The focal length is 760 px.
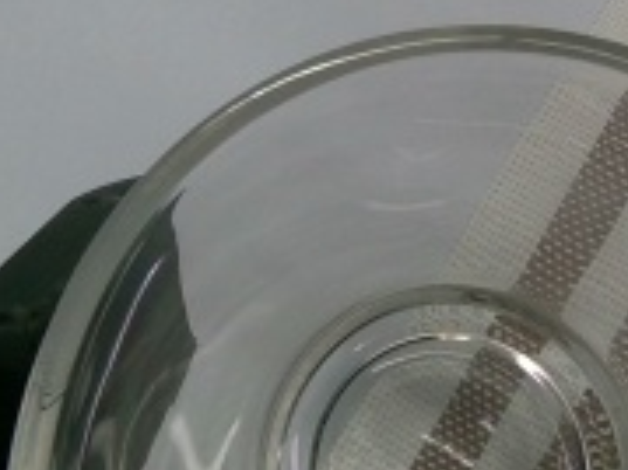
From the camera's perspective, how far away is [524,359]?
13.3cm

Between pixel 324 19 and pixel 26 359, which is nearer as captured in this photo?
pixel 26 359

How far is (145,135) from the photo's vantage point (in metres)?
0.172

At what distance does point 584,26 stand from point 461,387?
96 mm

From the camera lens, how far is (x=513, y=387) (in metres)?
0.130

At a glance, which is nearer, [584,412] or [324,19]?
[584,412]

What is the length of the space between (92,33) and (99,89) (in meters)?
0.016

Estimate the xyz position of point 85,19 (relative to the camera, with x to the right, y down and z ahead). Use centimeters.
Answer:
(-5.4, -5.2, 18.5)

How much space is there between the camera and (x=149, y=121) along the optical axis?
173 mm

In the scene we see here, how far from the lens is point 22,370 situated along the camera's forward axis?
0.072m

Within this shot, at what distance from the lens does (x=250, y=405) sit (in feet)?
0.424

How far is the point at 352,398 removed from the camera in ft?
0.433

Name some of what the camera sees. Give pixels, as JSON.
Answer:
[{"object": "clear glass bowl", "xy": [447, 464]}]

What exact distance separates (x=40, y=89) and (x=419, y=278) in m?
0.099

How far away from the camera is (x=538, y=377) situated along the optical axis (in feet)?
0.430

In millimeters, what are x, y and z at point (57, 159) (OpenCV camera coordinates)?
(-56, -17, 172)
